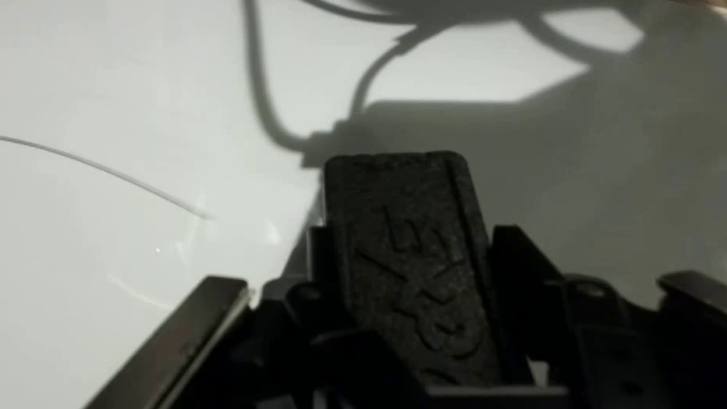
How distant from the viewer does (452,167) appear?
0.18 metres

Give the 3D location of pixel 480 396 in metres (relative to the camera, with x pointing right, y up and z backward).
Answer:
(0.019, -0.032, -0.097)

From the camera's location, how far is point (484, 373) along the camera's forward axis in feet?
0.44

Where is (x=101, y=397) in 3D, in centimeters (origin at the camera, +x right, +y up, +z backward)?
(-4.2, -3.1, -8.8)

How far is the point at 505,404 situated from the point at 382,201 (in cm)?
8.1

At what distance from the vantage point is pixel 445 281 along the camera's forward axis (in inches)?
5.90

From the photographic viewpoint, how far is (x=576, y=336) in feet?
0.35

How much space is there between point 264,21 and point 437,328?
1.113 ft

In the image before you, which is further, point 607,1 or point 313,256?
point 607,1

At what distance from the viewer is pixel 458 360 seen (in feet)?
0.45

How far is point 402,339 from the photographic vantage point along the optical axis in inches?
5.45

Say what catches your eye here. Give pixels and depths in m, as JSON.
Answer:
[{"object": "dark oblong block", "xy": [400, 192], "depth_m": 0.170}]

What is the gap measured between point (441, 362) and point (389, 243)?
0.120 feet

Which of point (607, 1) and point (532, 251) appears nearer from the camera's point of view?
point (532, 251)

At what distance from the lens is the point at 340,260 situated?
14.7 cm

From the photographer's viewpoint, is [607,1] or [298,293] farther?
[607,1]

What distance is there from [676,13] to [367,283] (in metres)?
0.40

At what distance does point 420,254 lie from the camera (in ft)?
0.51
